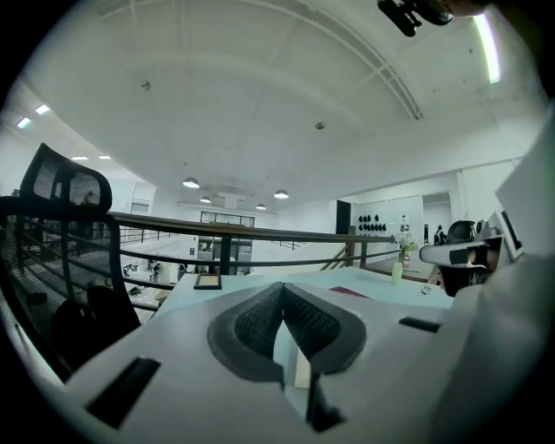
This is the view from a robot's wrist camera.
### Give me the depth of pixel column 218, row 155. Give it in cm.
The estimated depth of pixel column 218, row 155 from the camera is 356.0 centimeters.

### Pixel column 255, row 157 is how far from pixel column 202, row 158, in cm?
Between pixel column 202, row 158 and pixel column 255, row 157, the distance is 170.0 centimeters.

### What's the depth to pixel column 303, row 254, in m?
Along the camera's viewing axis, pixel column 303, row 254 is 2.493 meters out.

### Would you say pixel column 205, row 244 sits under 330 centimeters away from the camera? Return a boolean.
False

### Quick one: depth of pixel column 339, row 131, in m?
Relative to the camera, pixel column 339, row 131 sits at a depth of 2.660 meters.

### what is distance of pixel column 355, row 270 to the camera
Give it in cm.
The distance from the camera to pixel column 355, row 270 is 87.0 centimeters.

